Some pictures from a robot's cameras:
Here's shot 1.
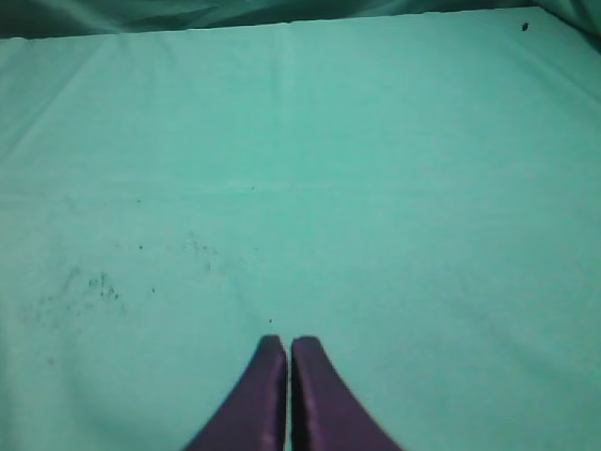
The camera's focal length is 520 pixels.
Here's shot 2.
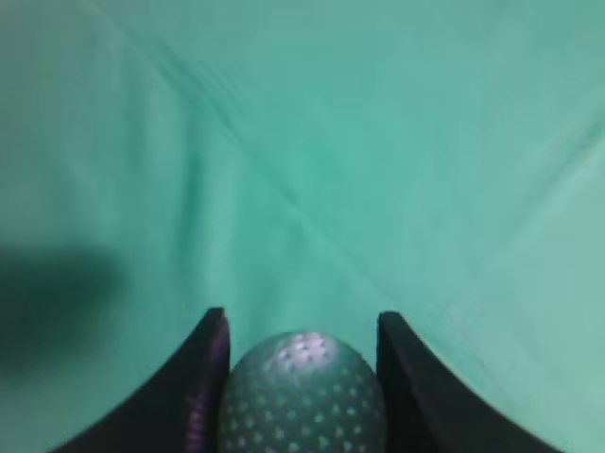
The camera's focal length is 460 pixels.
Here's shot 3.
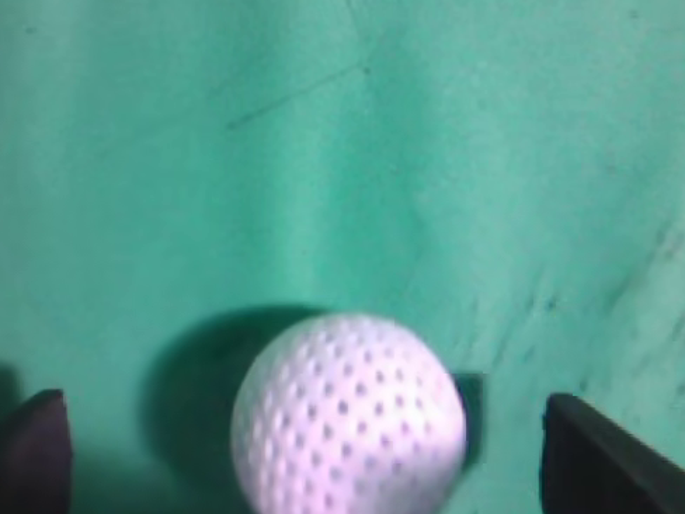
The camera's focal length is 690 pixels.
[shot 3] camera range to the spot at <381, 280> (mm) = 148
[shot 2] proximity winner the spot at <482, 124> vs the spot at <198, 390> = spot at <198, 390>
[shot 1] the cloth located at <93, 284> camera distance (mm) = 331
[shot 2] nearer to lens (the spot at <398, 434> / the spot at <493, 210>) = spot at <398, 434>
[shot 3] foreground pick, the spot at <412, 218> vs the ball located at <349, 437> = ball located at <349, 437>
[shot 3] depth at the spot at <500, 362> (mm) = 153
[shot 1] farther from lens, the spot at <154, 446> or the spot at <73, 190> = spot at <73, 190>
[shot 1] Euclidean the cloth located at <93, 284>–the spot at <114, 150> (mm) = 161
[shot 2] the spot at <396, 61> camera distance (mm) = 280
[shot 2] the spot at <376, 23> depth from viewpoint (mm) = 283
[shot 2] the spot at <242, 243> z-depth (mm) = 270
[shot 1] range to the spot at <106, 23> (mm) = 707
